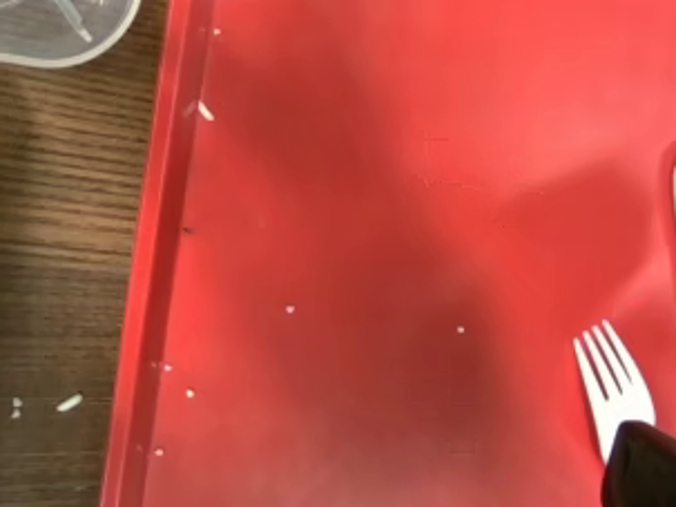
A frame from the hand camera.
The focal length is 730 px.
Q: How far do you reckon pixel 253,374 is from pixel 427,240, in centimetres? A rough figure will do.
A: 7 cm.
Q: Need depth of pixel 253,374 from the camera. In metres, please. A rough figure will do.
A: 0.21 m.
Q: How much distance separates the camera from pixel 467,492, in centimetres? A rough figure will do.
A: 25 cm.
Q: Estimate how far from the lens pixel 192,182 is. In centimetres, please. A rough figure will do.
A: 19 cm.
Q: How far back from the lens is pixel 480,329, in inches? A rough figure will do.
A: 10 in.
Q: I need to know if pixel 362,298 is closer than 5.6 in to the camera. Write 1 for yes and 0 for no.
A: 0
